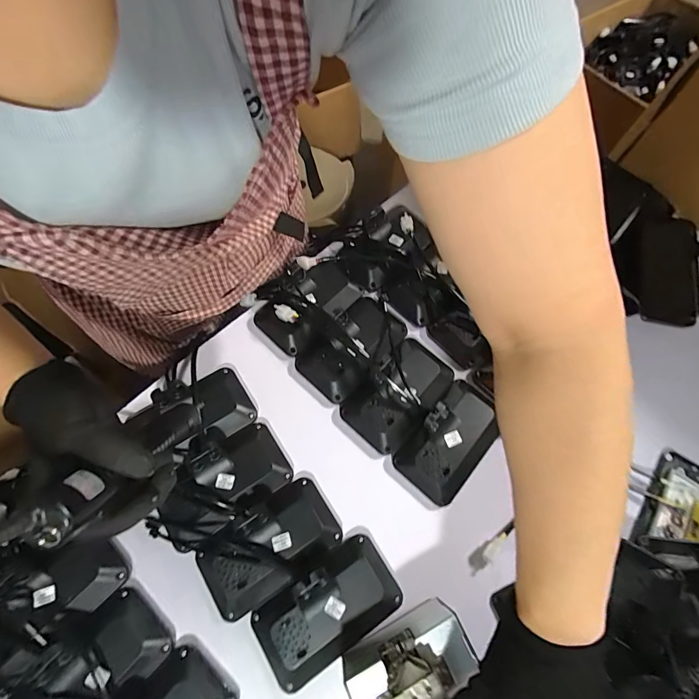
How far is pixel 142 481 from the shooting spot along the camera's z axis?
301 millimetres

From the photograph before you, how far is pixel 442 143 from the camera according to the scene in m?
0.18

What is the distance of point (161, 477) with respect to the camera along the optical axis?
305 millimetres

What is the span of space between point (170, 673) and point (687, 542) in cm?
61.6

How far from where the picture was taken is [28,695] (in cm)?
39.2

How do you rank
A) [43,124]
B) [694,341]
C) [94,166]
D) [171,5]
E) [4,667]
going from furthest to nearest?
[694,341] → [4,667] → [94,166] → [43,124] → [171,5]

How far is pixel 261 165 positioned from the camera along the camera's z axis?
23.8 cm

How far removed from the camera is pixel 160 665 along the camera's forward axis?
412 mm

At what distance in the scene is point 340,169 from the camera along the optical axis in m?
1.08

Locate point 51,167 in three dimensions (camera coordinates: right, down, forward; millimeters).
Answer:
(-160, -97, 206)

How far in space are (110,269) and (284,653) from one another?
420 mm

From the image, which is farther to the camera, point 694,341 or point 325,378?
point 694,341

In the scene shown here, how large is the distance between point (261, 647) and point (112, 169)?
48.0 centimetres

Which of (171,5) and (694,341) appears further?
(694,341)

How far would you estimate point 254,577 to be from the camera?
438 millimetres

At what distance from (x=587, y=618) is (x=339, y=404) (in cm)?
34.3

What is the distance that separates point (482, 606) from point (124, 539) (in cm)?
43.2

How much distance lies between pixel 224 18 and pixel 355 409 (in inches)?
16.83

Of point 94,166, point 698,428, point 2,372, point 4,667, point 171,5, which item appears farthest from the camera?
point 698,428

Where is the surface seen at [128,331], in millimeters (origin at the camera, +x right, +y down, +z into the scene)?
(-300, -25, 523)

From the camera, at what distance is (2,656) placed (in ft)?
1.32

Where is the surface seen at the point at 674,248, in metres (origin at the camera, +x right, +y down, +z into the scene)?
(0.508, -0.157, 0.603)

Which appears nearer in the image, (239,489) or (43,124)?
(43,124)
